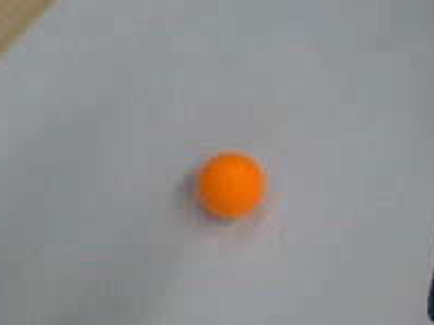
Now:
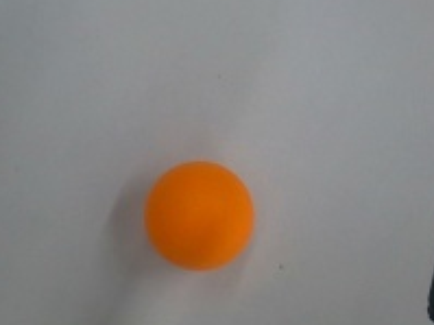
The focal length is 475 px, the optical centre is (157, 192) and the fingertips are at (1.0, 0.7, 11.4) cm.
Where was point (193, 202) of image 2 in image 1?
[223, 176]
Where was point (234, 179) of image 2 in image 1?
[252, 167]
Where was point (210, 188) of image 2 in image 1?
[237, 167]
